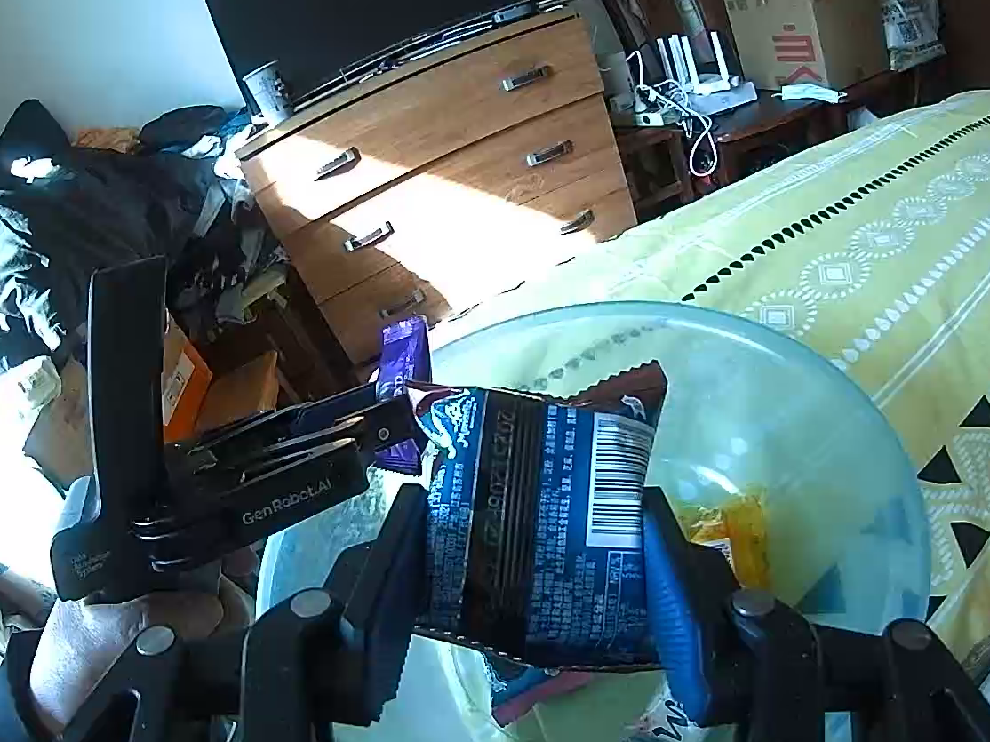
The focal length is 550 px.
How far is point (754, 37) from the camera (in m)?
1.296
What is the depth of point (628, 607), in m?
0.098
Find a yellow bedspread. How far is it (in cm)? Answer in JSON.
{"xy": [975, 268], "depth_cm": 43.8}
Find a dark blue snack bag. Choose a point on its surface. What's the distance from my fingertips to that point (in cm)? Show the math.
Where the fingertips would meet: at (536, 512), depth ≈ 12.9 cm
Dark blue snack bag: at (535, 482), depth ≈ 10.7 cm
Ahead = object depth - fingertip depth = 10.7 - 12.9 = -2.2 cm
Right of the fingertips ≈ 0.0 cm
Down from the fingertips ≈ -1.3 cm
Total distance = √(ahead² + right² + down²) = √((-2.2)² + 0.0² + (-1.3)²) = 2.6 cm
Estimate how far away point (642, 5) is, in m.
1.331
